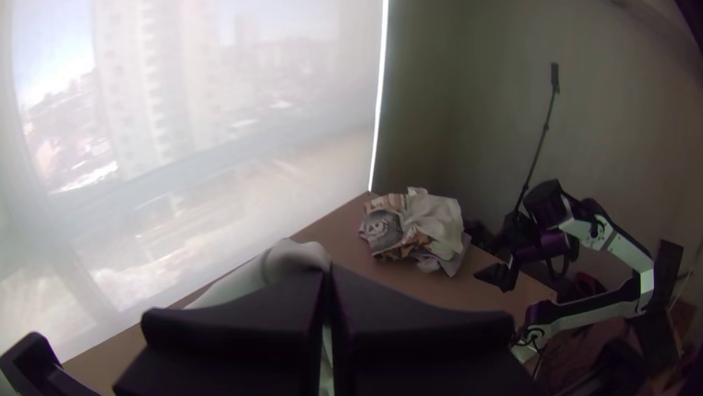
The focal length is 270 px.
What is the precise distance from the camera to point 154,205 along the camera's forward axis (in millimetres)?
581

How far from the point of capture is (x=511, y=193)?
154.6 cm

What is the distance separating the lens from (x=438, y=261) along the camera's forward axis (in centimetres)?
65.9

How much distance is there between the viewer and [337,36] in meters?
0.81

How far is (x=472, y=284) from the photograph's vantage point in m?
0.64

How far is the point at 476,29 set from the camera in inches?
48.46

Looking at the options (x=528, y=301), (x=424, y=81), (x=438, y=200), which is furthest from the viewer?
(x=424, y=81)

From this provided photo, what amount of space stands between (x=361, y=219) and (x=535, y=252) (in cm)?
53.8

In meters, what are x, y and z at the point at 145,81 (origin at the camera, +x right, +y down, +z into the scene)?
(-0.463, -0.274, 0.437)

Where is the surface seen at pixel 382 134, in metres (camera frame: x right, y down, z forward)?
(0.151, -0.296, 1.239)

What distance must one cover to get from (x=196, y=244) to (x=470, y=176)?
162.5 centimetres

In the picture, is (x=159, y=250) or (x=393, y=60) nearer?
(x=159, y=250)

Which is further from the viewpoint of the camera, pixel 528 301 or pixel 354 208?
pixel 354 208

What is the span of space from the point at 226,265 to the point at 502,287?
33.62 inches

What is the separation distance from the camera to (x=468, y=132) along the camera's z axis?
1.55m

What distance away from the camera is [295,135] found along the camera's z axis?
2.856 ft

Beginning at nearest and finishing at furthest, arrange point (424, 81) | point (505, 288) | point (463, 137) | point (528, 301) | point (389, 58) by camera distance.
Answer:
point (505, 288), point (528, 301), point (389, 58), point (424, 81), point (463, 137)

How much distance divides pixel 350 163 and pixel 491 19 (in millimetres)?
1225

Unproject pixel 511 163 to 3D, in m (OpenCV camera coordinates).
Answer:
(1.016, -0.216, 1.474)

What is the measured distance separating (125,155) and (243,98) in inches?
14.16

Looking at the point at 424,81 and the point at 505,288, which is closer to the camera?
the point at 505,288

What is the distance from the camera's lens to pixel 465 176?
1708mm

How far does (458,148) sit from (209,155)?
1.49 meters
